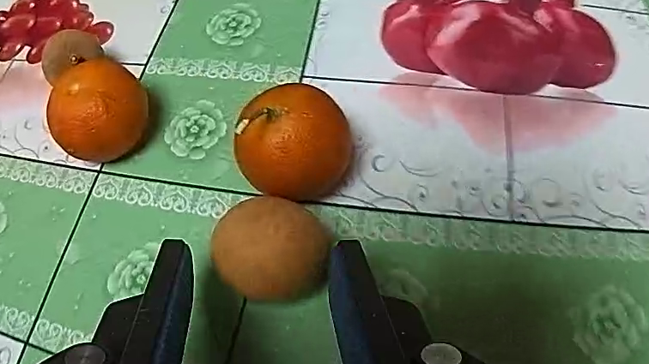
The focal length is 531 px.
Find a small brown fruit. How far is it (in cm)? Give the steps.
Position in the image: (70, 53)
Endpoints: (40, 65), (97, 37)
Span in pixels = √((97 − 40)² + (65 − 37)²) = 64 px
Actual span ≈ 2.3 cm
Depth = focal length × actual span ÷ span in pixels = 531 × 2.3 ÷ 64 = 19.1 cm
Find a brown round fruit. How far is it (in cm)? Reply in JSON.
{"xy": [269, 257], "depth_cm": 11.7}
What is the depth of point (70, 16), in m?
0.23
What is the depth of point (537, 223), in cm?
12.9
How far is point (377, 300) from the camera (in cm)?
9.4
